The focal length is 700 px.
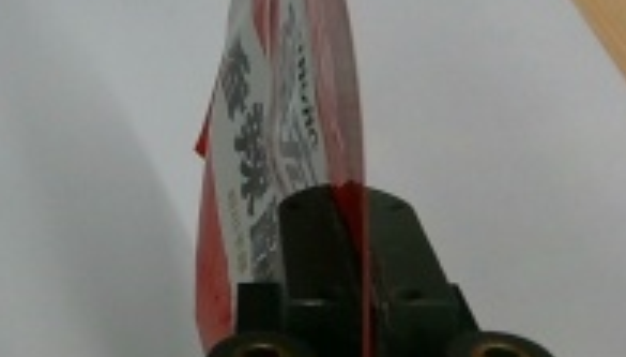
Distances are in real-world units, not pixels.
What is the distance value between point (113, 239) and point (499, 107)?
0.24 meters

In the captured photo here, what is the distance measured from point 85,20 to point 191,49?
0.06 metres

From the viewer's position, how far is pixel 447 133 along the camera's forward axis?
41.0cm

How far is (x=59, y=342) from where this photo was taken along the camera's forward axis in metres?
0.33

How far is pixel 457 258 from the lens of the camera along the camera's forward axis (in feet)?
1.25

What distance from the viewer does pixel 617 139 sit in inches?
16.97

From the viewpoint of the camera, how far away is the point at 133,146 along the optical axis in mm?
371

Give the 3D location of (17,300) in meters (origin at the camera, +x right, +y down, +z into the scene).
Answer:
(-0.143, 0.059, 0.328)

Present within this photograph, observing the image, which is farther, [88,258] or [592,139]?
[592,139]

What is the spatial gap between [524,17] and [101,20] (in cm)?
26.3

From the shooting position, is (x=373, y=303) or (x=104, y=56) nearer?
(x=373, y=303)

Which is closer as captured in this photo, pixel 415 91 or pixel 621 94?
pixel 415 91

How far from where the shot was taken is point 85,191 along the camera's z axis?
35.6 centimetres

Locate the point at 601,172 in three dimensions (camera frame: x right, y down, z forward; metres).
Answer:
(0.169, -0.003, 0.419)

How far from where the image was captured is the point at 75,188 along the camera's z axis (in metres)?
0.36

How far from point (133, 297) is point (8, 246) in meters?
0.07

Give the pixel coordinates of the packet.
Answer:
(280, 78)

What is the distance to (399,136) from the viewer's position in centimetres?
40.4
